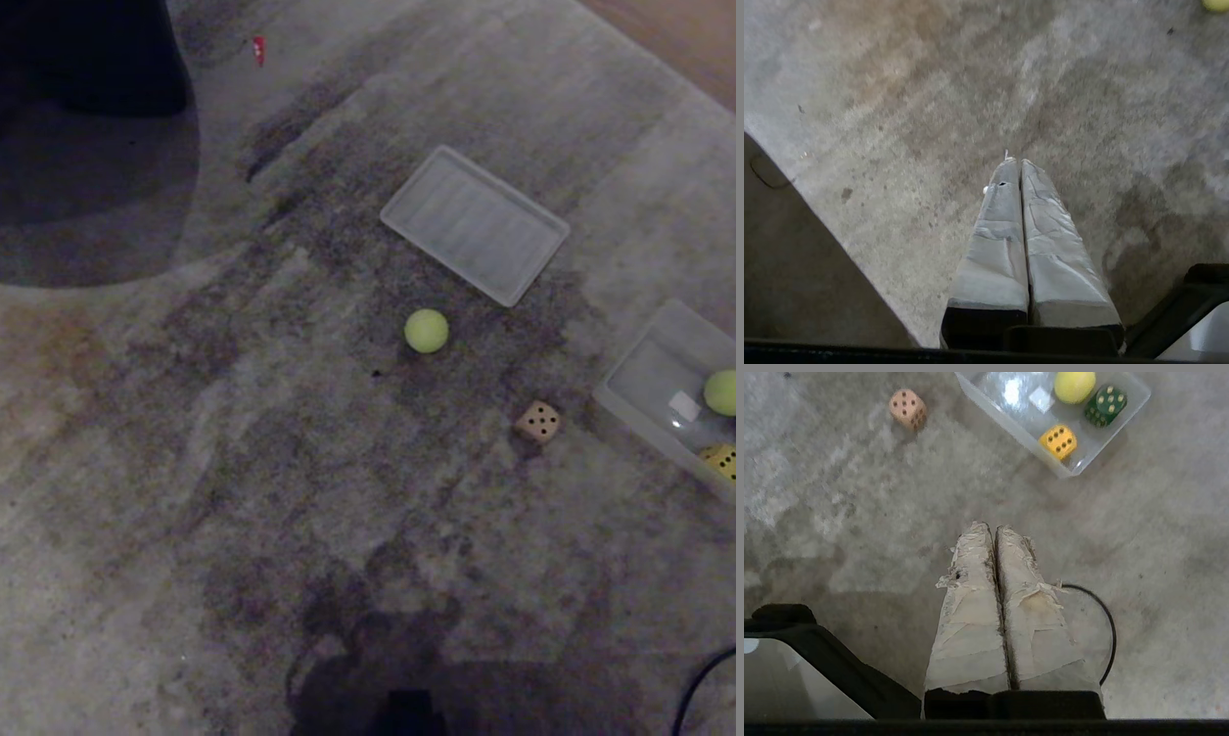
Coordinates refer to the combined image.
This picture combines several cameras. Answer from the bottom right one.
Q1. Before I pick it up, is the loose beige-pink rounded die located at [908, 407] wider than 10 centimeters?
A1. no

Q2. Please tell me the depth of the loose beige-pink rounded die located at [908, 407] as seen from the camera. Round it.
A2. The depth is 54 centimeters.

